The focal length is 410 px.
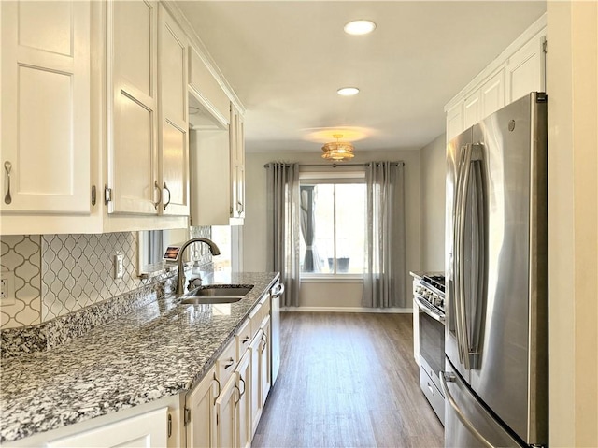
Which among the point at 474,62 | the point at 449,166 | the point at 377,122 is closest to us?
the point at 449,166

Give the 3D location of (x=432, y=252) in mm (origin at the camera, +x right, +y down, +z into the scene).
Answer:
(1837, 387, 5680)

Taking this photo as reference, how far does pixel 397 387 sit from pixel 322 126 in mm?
2806

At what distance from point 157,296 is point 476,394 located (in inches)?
73.8

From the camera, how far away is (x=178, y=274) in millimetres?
2758

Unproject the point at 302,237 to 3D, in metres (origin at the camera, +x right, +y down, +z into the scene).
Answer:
(0.05, 0.21, 6.58)

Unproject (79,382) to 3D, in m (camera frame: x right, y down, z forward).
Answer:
(-0.66, 0.47, 1.23)

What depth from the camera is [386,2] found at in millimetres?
1958

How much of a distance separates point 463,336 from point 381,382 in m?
2.02

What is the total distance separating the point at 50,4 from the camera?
124 centimetres

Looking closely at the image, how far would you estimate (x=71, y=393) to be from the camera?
1.16 m

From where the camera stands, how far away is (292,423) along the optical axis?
113 inches

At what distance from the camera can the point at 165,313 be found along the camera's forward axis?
2.20m

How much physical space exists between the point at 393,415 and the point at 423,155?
416 cm

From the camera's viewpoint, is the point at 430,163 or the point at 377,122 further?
the point at 430,163

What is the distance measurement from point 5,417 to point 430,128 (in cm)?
469

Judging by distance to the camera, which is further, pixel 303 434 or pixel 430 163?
pixel 430 163

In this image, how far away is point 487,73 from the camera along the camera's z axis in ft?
9.18

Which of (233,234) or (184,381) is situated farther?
(233,234)

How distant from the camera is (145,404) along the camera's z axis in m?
1.18

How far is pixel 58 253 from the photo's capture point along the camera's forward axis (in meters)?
1.63

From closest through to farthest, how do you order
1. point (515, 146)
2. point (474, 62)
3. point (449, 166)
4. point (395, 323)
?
1. point (515, 146)
2. point (449, 166)
3. point (474, 62)
4. point (395, 323)

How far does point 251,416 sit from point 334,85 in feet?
7.92
